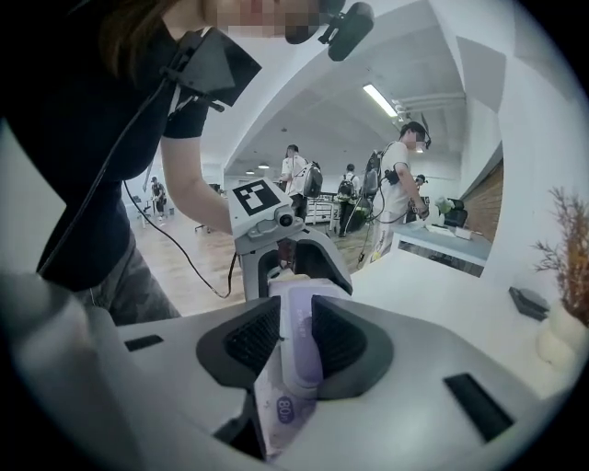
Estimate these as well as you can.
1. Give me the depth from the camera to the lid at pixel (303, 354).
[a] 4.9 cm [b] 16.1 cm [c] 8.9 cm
c
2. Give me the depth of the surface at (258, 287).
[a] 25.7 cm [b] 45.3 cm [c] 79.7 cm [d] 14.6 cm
d
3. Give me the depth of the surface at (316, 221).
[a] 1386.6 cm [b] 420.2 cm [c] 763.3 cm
b
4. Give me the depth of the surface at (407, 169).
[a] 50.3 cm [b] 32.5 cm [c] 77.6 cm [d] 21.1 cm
c
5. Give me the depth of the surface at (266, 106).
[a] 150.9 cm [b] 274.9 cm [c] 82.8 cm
a
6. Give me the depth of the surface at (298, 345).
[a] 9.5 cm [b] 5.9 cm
a
